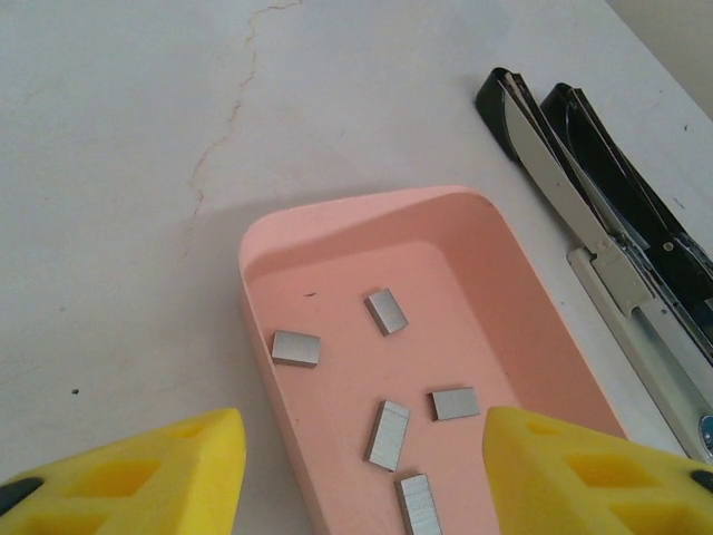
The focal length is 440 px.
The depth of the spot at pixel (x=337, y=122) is 260 millimeters.
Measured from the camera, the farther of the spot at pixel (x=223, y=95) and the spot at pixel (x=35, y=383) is the spot at pixel (x=223, y=95).
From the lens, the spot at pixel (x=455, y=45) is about 348 millimeters away.
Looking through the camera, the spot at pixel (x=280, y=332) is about 183 millimeters away.
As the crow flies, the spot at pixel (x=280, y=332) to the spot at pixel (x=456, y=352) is 89 millimeters.
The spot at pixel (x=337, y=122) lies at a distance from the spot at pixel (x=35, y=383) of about 195 millimeters.
